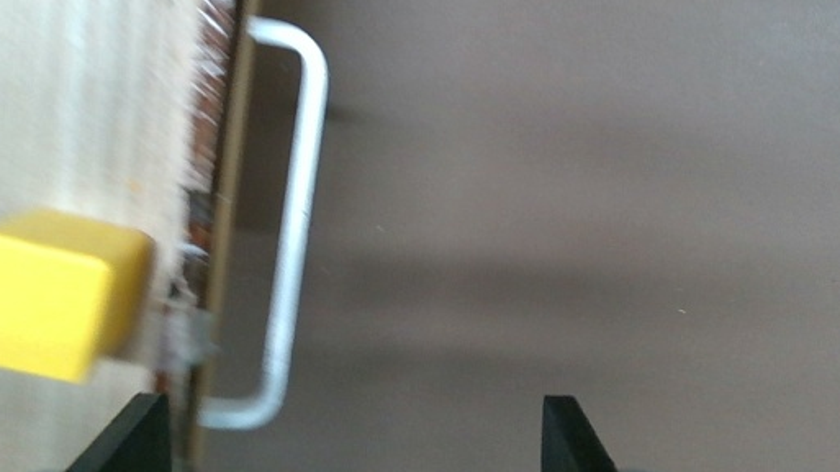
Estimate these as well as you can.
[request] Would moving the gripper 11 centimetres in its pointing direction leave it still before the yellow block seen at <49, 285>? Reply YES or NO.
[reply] NO.
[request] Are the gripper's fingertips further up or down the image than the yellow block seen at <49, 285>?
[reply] Down.
